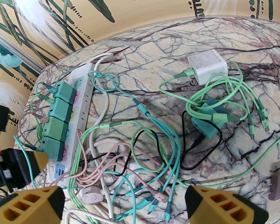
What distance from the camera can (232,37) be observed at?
0.220m

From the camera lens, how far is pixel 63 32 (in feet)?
1.506

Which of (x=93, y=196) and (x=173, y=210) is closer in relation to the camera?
(x=173, y=210)

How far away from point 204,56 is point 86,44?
459 millimetres

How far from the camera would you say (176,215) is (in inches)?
6.26

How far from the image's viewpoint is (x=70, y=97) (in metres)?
0.306

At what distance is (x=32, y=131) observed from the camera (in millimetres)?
439

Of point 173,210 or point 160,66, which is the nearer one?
point 173,210

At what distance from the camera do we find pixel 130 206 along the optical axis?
197mm

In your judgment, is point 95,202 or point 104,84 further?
point 104,84

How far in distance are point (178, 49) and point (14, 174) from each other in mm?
386

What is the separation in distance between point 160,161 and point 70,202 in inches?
8.23

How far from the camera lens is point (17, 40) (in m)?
0.482

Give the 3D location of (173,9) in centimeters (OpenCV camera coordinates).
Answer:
(13.4, -29.7, 31.9)

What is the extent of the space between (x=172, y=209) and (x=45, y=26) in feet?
2.169

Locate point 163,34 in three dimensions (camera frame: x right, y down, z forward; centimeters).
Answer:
(9.4, -19.8, 31.9)

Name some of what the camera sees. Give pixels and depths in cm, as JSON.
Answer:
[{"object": "power strip", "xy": [84, 91], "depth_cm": 31.7}]

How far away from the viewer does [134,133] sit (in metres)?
0.232
